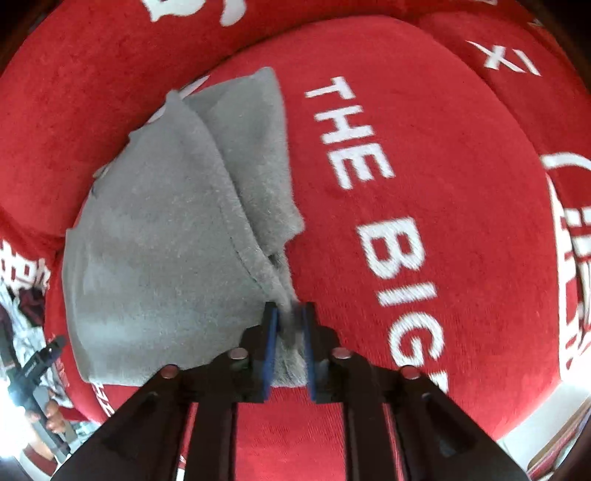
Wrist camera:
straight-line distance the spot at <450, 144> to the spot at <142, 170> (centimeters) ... 26.9
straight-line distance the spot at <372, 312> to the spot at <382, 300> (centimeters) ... 0.9
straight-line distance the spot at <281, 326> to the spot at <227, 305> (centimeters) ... 3.7
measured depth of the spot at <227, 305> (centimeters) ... 13.3
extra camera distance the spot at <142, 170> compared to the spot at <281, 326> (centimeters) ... 7.0
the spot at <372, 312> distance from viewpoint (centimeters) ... 11.6
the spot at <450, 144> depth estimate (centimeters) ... 11.0
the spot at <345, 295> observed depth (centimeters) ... 12.1
